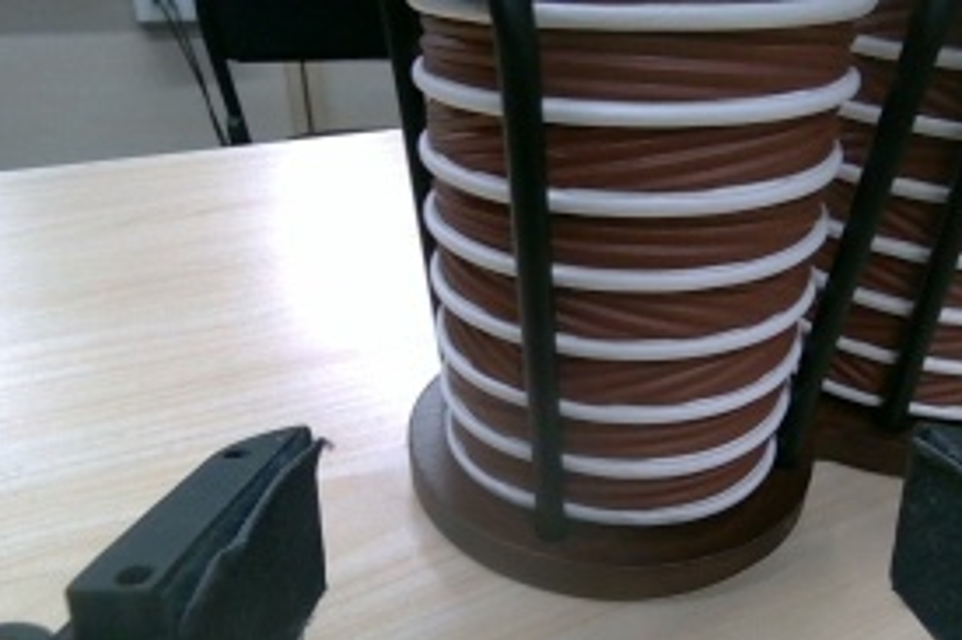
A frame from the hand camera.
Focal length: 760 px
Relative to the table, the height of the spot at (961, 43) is 0.107 metres.
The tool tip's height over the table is 0.060 metres.
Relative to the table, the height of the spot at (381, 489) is 0.000 metres.
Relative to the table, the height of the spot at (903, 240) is 0.063 metres.
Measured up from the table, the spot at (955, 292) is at 0.052 metres.
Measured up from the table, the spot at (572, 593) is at 0.000 metres.
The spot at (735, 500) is 0.016 metres above the table.
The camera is 0.132 metres above the table.
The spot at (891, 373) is 0.029 metres above the table.
